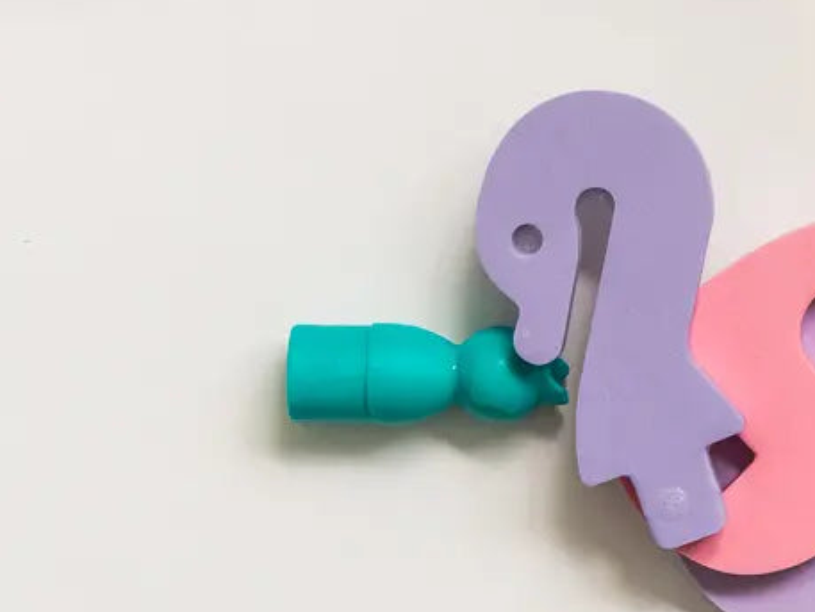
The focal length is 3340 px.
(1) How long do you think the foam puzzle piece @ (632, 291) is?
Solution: approximately 13.9 centimeters
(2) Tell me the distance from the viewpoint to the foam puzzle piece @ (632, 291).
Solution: approximately 101.2 centimeters
